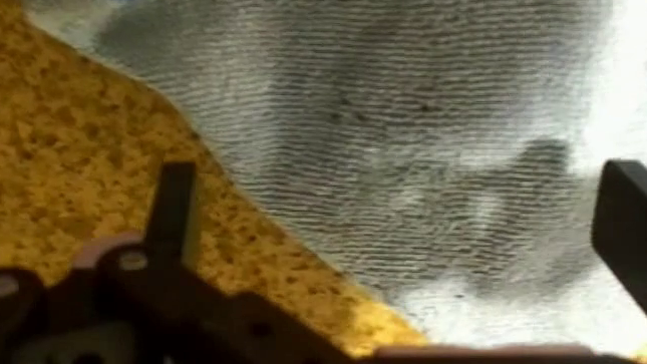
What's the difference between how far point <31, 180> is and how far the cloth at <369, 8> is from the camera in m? 0.060m
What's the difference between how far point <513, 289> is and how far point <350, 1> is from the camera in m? 0.033m
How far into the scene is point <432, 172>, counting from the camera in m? 0.201m
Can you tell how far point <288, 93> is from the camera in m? 0.203m
